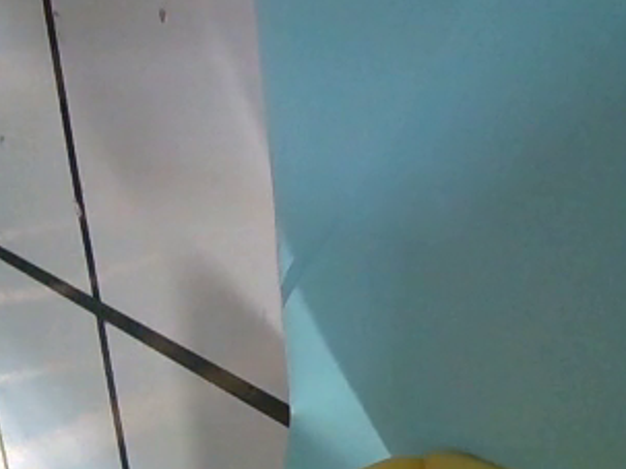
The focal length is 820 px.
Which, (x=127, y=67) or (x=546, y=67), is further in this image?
(x=127, y=67)

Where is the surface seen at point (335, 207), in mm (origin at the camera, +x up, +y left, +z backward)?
(3, -3, -98)

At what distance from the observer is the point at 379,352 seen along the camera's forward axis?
98mm

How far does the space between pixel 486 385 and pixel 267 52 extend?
1.90 inches

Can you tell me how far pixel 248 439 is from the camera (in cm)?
13.2

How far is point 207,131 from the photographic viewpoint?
119 mm

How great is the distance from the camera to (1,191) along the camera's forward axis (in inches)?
8.07

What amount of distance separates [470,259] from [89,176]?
0.096m

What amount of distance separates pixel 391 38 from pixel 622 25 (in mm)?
27

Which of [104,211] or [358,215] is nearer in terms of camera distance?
[358,215]

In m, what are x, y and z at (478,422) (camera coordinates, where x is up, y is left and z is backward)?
(-0.020, -0.018, -0.087)

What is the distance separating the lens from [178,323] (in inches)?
5.60

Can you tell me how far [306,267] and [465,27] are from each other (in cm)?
4.2

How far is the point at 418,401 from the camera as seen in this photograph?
94mm

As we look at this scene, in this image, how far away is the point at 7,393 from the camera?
249mm

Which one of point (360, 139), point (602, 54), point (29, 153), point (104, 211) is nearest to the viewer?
point (602, 54)

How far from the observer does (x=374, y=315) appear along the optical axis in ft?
0.319

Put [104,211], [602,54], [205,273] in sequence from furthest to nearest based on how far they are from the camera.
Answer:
[104,211] > [205,273] > [602,54]

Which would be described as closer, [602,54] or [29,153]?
[602,54]

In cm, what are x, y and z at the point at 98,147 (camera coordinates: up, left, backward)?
(1.6, 3.8, -15.2)

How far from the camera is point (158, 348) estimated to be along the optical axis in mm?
152

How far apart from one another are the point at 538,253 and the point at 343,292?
0.032 metres

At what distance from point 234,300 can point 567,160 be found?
0.218 feet
